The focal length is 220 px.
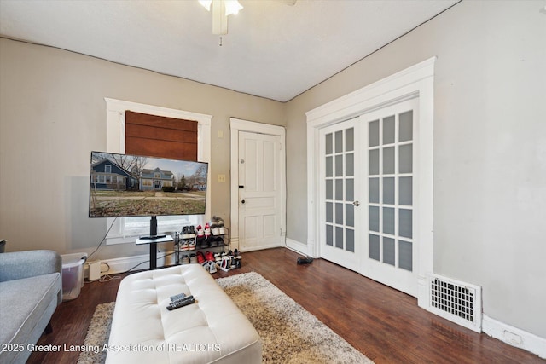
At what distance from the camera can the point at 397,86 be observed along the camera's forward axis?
2379 millimetres

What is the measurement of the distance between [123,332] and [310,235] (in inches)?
111

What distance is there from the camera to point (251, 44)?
8.31ft

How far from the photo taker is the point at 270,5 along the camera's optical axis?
6.54 ft

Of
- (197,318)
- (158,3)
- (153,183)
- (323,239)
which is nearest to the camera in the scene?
(197,318)

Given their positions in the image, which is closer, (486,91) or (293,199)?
(486,91)

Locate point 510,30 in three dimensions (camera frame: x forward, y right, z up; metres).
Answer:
(1.67, 1.77, 1.13)

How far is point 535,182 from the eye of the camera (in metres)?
1.55

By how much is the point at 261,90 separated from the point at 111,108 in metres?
2.17

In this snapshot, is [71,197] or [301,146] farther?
[301,146]

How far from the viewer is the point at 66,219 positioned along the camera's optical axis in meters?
2.64

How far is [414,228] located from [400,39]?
2012 millimetres

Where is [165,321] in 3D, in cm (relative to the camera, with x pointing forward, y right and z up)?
(123, -59, -77)

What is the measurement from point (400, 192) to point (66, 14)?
3.79 m

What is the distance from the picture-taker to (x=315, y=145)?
3.57 meters

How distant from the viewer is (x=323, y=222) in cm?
355

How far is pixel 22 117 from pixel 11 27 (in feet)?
2.90

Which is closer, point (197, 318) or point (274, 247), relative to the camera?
point (197, 318)

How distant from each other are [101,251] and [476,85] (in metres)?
4.29

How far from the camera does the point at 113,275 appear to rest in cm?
284

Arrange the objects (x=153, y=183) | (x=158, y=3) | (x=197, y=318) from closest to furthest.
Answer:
(x=197, y=318) < (x=158, y=3) < (x=153, y=183)

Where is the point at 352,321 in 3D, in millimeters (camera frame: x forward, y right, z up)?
(1889, 675, -1183)

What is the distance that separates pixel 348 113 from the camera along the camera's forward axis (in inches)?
117
